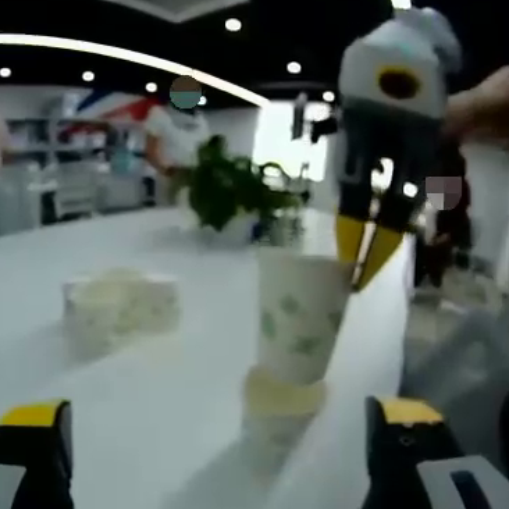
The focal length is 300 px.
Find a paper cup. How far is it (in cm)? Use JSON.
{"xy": [301, 313], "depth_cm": 17.6}
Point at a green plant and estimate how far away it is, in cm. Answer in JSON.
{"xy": [230, 188], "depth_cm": 79.3}
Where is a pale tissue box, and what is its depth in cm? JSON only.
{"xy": [121, 310], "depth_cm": 41.2}
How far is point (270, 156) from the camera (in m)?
5.109
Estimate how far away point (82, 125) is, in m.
4.354
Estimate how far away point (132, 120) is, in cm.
493.1
